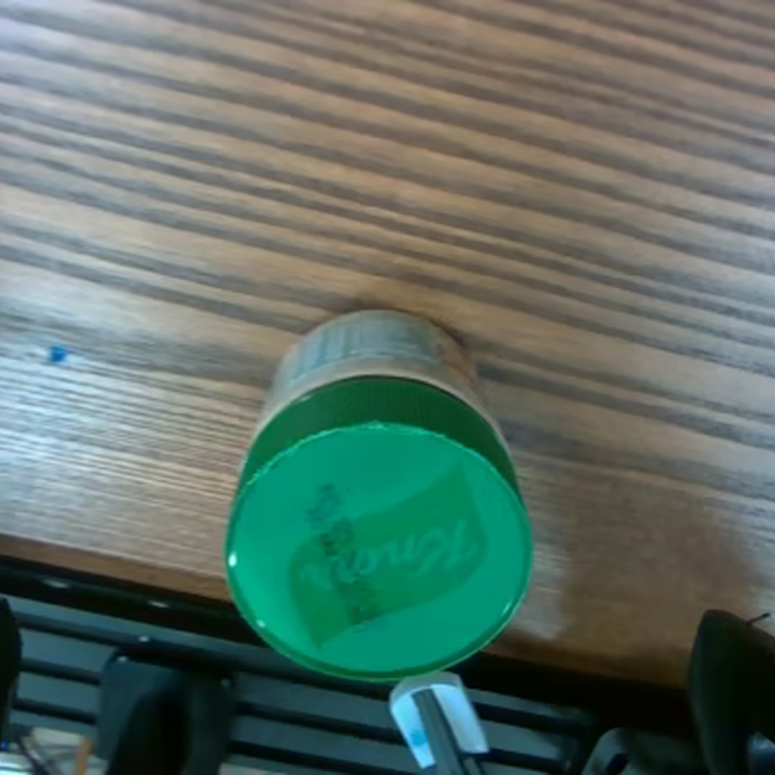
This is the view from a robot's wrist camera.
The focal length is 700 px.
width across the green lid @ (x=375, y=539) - 62 mm
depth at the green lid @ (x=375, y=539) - 146 mm
